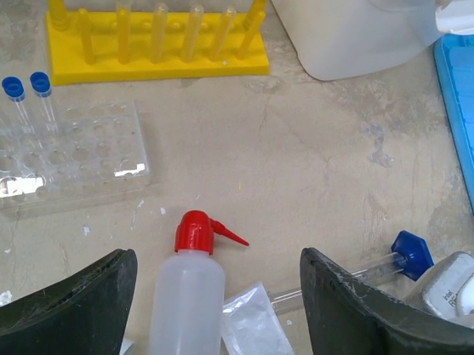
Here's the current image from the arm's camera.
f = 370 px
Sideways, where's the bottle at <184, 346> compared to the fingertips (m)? 0.032 meters to the left
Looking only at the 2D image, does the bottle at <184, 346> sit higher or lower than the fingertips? lower
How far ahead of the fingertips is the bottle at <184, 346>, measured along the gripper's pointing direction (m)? around 0.019 meters
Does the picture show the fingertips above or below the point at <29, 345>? above
